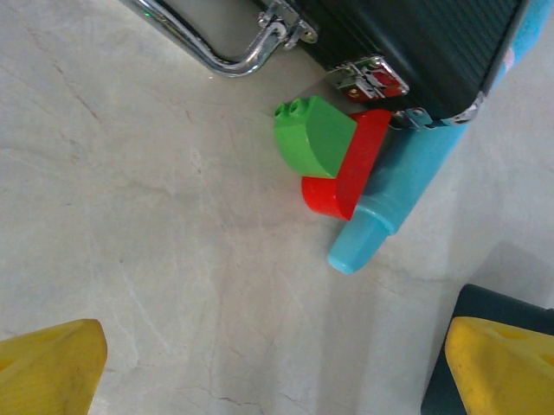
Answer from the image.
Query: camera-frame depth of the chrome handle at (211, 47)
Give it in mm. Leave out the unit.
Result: 162
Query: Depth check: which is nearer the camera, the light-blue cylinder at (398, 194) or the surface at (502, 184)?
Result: light-blue cylinder at (398, 194)
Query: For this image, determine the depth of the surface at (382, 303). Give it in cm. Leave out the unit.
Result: 24.7
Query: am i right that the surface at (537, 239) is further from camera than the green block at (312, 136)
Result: yep
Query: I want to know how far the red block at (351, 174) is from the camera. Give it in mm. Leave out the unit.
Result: 176
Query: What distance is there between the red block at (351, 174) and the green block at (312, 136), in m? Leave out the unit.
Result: 0.030
